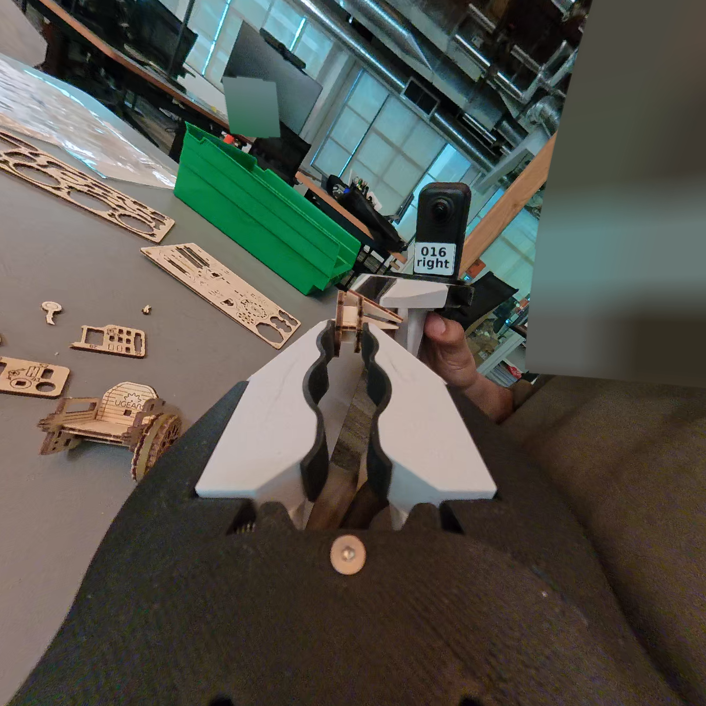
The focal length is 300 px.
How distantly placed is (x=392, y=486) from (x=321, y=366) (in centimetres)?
4.6

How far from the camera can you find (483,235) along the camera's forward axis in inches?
100.28

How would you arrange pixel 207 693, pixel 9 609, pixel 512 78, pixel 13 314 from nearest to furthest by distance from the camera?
pixel 207 693 < pixel 9 609 < pixel 13 314 < pixel 512 78

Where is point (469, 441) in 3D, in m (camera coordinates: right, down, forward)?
(0.030, 0.023, 0.075)

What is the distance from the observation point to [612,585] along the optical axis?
139mm

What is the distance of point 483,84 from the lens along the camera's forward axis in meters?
3.887

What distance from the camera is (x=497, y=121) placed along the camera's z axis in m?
4.141

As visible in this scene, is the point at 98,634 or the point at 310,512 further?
the point at 310,512

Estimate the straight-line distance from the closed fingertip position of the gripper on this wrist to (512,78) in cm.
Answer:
489.1

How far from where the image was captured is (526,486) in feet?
0.213

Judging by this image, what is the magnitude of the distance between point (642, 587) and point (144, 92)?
287.2cm

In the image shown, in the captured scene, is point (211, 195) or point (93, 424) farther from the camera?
point (211, 195)

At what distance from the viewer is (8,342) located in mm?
163

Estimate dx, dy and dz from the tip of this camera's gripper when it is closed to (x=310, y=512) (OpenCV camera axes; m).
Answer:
(-0.029, 0.122, 0.047)

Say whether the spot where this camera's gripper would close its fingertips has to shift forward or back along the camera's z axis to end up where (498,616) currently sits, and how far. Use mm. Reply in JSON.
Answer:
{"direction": "back", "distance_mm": 109}

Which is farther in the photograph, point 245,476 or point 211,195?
point 211,195

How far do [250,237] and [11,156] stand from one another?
249 millimetres

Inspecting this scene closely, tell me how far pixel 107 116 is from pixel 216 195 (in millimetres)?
346

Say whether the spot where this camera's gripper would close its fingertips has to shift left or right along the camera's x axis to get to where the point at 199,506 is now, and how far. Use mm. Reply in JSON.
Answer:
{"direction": "left", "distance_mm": 32}

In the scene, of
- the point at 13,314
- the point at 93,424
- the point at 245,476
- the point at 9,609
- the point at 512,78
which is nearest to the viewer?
the point at 245,476

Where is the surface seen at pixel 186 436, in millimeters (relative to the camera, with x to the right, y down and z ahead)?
(-43, 21, 76)

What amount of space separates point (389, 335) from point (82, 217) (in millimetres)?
320

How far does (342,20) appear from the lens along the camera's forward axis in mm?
4943

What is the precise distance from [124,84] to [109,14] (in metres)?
0.297

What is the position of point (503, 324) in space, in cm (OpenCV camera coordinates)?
(228.4, -42.6, 448.2)

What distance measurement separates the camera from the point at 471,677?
0.038 metres

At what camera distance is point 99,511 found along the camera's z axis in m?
0.134
